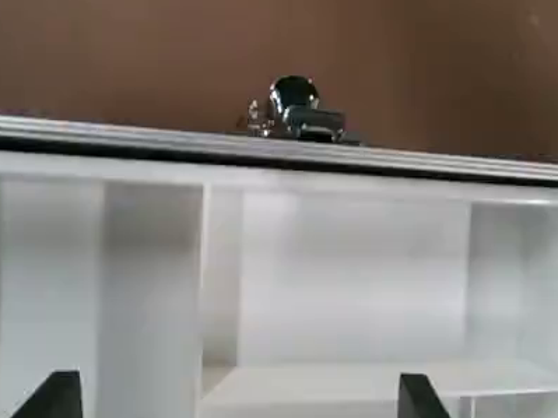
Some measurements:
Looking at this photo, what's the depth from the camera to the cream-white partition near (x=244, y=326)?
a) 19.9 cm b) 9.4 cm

a

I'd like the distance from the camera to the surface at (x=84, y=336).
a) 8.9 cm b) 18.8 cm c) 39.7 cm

b

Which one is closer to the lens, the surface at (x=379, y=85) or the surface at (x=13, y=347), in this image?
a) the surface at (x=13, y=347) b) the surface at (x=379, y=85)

a

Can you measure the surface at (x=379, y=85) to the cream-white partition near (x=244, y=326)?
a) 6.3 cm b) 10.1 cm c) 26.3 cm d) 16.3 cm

d

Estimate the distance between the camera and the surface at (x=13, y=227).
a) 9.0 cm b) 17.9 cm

b

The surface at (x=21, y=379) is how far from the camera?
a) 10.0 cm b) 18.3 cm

b

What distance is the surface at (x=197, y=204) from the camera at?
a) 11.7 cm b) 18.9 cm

b

